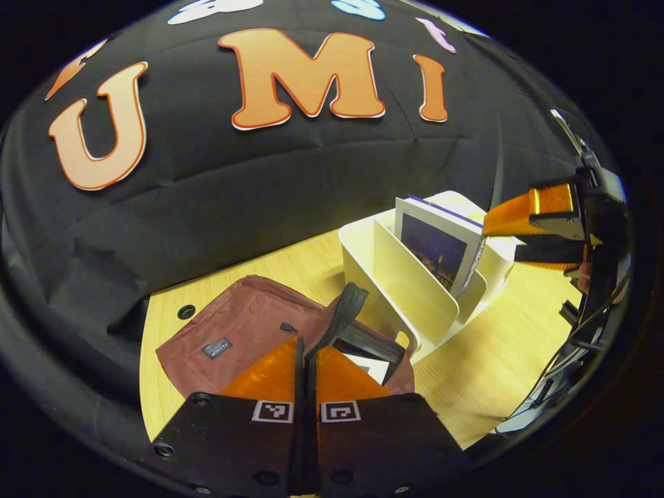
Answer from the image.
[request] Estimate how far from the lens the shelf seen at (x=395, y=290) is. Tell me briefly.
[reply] Looks like 45.3 cm.
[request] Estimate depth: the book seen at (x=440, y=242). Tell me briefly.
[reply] 33.6 cm from the camera.
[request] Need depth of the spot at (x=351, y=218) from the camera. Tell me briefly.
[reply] 68.2 cm.
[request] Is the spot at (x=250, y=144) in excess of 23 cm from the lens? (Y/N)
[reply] Y
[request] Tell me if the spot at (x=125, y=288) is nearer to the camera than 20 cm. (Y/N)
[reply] N
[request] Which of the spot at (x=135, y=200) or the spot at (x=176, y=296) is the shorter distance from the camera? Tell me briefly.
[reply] The spot at (x=135, y=200) is nearer the lens.
